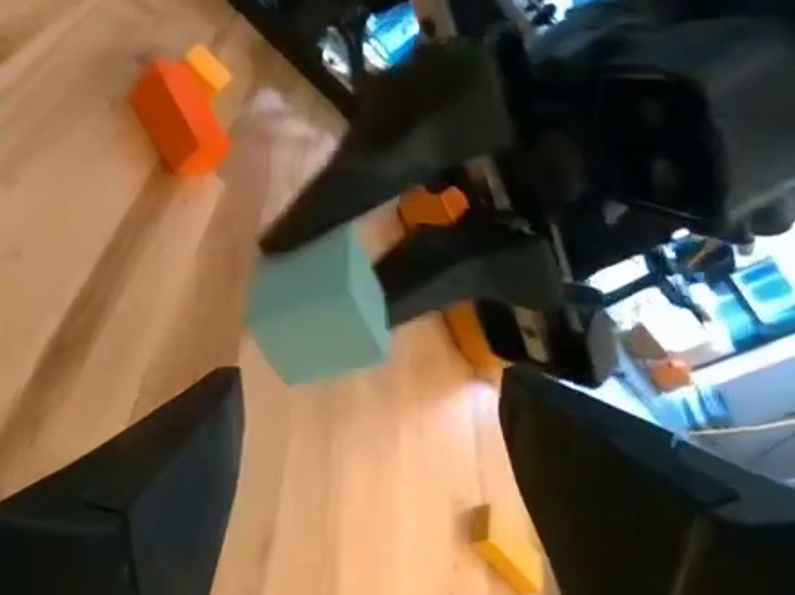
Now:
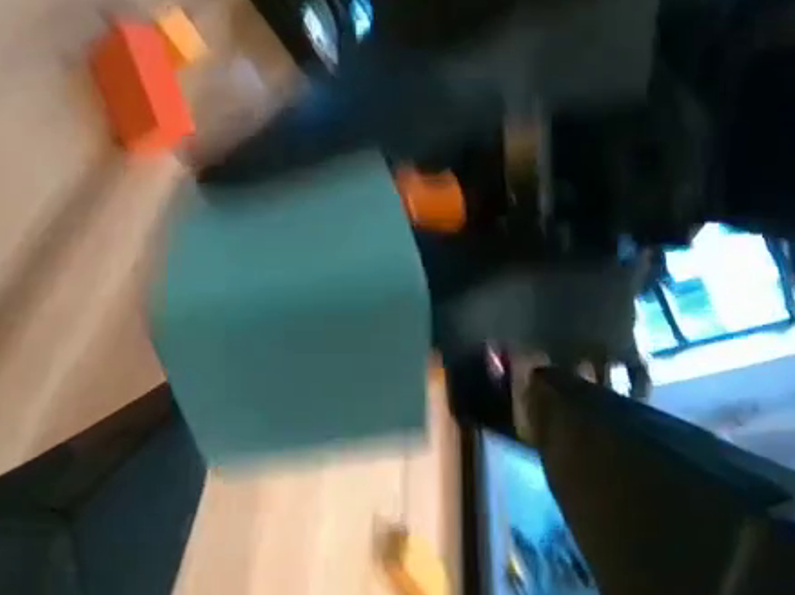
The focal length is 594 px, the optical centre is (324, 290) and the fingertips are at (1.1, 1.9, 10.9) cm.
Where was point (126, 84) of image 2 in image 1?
[167, 117]
